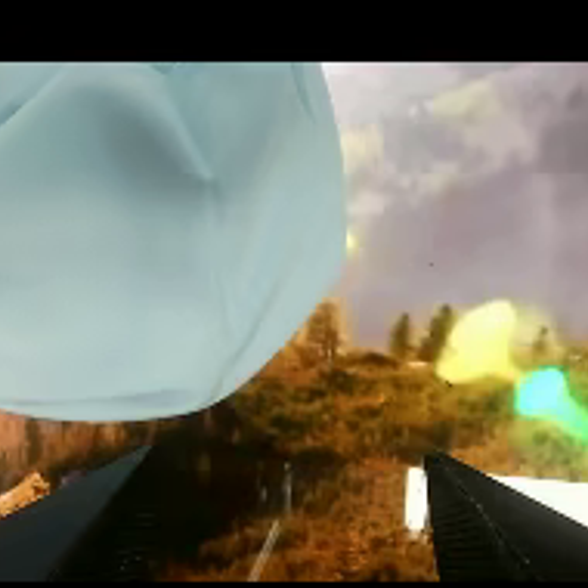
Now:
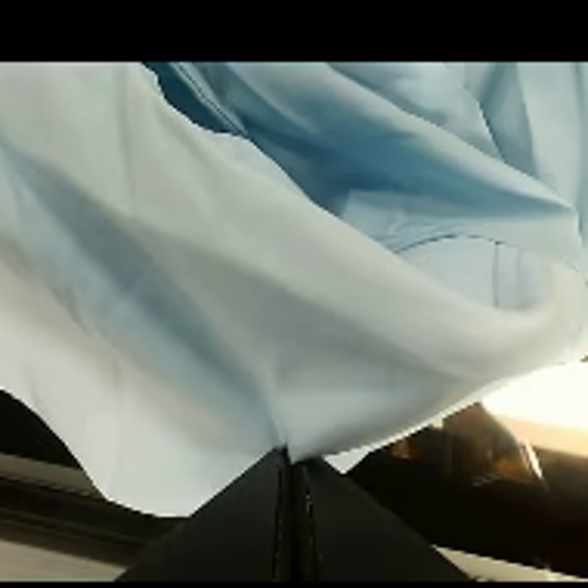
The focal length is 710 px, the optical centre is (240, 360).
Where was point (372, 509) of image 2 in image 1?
on the gripper
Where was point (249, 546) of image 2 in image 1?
on the gripper
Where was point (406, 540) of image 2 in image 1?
on the gripper
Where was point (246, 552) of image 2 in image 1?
on the gripper
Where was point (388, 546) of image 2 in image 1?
on the gripper
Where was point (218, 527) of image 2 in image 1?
on the gripper
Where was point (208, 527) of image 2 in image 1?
on the gripper
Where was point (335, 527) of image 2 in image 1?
on the gripper
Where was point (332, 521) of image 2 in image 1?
on the gripper
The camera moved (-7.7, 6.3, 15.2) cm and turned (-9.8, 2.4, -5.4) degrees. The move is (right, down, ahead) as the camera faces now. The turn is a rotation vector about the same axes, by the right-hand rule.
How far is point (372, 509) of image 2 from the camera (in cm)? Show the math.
In image 1: it moves with the camera, so can't triangulate
Depth by eye ≈ 12.8 cm
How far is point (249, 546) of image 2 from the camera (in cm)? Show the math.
In image 1: it moves with the camera, so can't triangulate
Depth by eye ≈ 11.2 cm
